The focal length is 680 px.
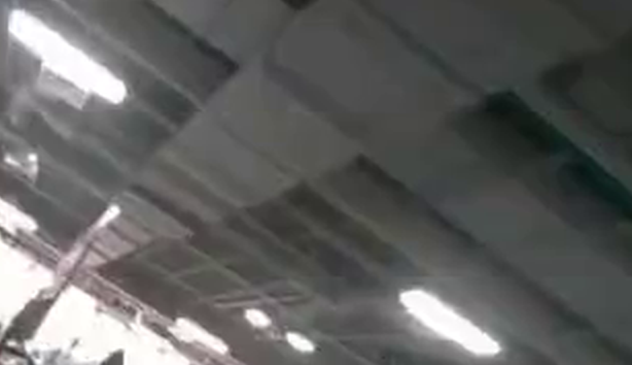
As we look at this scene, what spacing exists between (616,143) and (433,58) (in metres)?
1.241

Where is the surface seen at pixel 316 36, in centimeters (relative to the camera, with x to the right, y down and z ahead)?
(-1.7, -90.0, 428.8)

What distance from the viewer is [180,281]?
10.150 metres

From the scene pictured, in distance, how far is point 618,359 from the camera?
6816 millimetres

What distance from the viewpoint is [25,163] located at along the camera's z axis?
383.51 inches

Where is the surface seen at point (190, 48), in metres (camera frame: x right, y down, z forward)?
(-1.233, -1.292, 6.550)

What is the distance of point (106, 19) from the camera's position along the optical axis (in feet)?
20.584

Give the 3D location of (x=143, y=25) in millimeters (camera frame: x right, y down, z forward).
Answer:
(-1666, -1492, 6408)

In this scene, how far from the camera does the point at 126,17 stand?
6370mm

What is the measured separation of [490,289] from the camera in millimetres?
6593

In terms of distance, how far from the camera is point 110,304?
9.496 meters

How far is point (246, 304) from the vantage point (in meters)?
10.319

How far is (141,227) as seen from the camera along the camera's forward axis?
33.360 ft
